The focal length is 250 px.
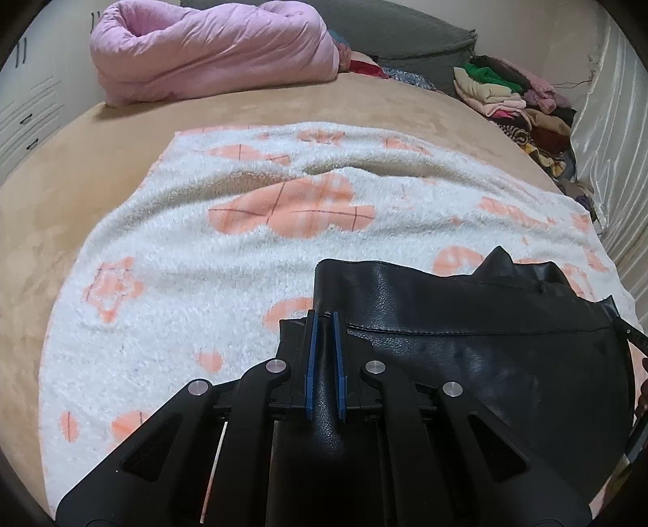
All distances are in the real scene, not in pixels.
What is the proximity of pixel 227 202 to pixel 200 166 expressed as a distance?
2.61 inches

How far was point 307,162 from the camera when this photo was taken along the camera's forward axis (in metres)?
0.258

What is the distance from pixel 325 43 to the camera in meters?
0.610

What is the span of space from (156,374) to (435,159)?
40.3 centimetres

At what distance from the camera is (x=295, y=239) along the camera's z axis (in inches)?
7.88

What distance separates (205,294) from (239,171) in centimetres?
12.7

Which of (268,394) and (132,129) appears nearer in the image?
(268,394)

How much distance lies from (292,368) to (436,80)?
195.6cm

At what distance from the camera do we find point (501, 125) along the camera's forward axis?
103.7 cm

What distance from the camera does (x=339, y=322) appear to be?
0.102 m

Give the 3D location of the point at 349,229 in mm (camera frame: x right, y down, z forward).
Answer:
(23, -25, 215)

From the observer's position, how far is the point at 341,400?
0.063 meters

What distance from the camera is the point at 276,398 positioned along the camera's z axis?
0.213ft

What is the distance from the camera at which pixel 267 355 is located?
139 mm

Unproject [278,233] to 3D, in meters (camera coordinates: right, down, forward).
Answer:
(-0.035, -0.020, 0.201)

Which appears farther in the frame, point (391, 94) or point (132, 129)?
point (391, 94)
